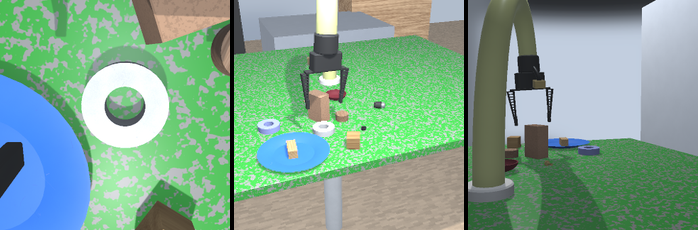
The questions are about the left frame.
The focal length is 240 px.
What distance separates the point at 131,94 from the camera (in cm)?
20.8

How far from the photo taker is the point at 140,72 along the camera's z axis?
18.3 cm

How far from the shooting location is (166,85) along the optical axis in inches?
8.03

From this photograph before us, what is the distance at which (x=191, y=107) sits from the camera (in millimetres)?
208

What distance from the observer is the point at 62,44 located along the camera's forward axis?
0.652 ft

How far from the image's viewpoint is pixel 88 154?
224 millimetres

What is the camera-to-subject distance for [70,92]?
0.688 ft

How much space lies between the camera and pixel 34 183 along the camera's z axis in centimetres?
23.0

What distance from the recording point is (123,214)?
0.239m
